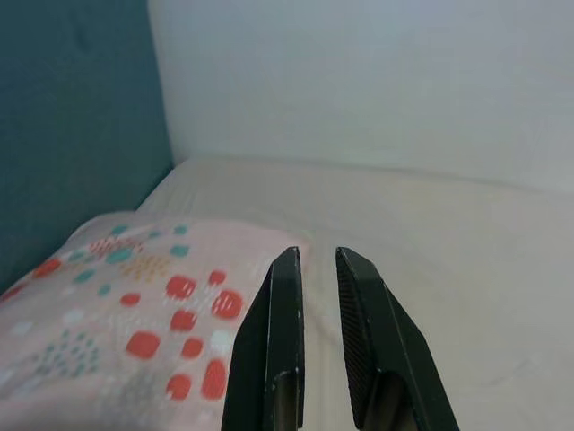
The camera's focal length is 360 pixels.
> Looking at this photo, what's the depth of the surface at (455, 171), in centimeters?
It's roughly 86.8 centimeters from the lens.
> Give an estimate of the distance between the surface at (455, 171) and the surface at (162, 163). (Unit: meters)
I get 0.710 meters.
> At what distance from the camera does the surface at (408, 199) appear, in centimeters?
The surface at (408, 199) sits about 80.2 centimeters away.
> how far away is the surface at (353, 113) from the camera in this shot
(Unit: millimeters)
Maybe 823 millimeters.
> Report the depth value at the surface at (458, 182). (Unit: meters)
Approximately 0.858 meters.
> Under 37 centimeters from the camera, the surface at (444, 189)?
no
